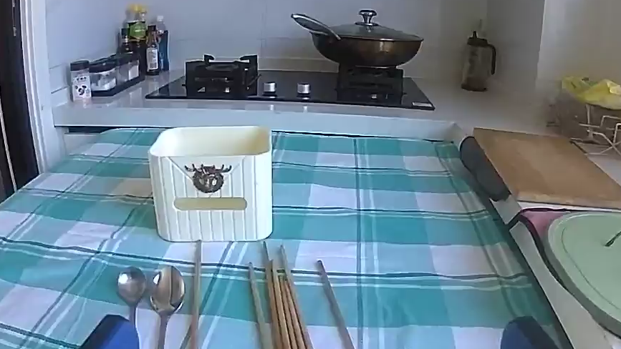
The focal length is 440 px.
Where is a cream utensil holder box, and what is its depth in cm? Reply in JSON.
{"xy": [212, 183], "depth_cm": 55.2}
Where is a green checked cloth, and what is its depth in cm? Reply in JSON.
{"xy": [396, 264], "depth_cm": 55.3}
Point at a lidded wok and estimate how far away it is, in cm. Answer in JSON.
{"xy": [362, 43], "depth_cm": 109.1}
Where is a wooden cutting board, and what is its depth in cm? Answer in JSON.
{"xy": [548, 168], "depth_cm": 67.3}
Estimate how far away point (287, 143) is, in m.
0.96
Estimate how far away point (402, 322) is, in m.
0.45
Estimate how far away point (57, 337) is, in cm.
39.0
